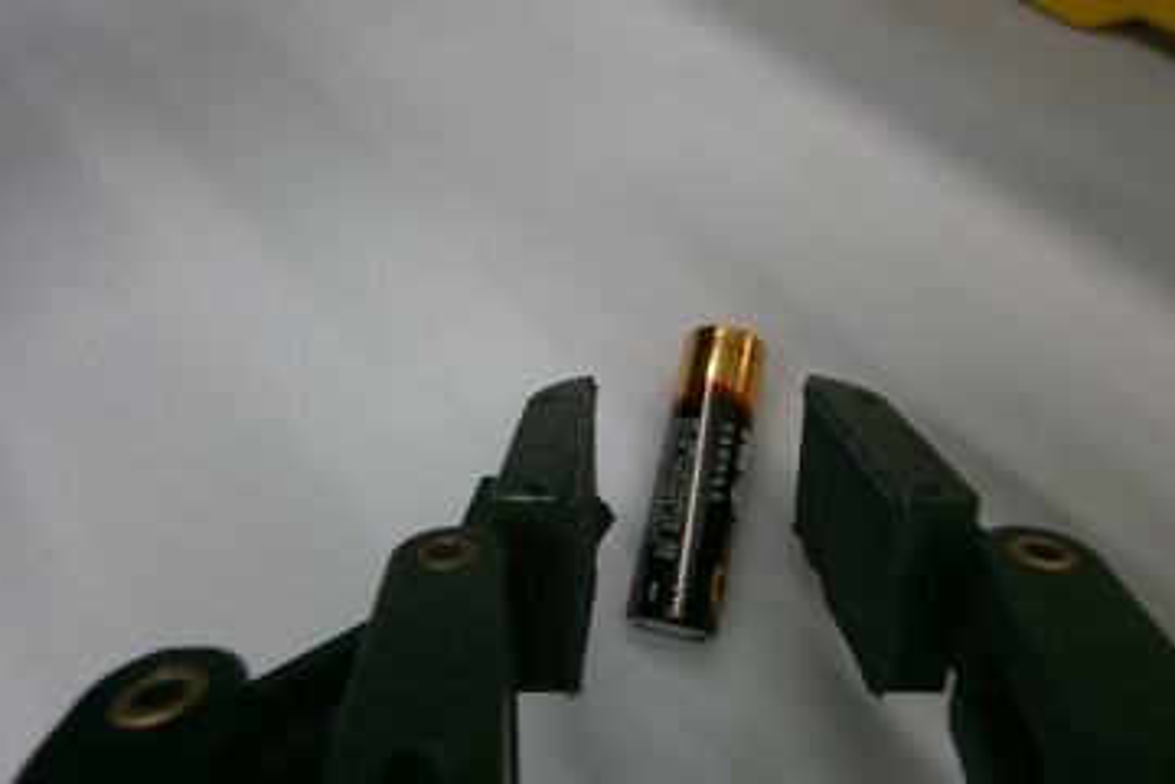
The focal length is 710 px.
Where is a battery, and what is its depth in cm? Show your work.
Location: (690, 527)
Opposite edges: (669, 631), (734, 327)
Apparent size = √((734 − 669)² + (631 − 327)²) = 311 px
True size ≈ 4.5 cm
Depth = focal length × true size ÷ apparent size = 710 × 4.5 ÷ 311 = 10.3 cm
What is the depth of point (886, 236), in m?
0.140
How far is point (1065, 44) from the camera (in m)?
0.159
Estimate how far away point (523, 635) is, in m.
0.073
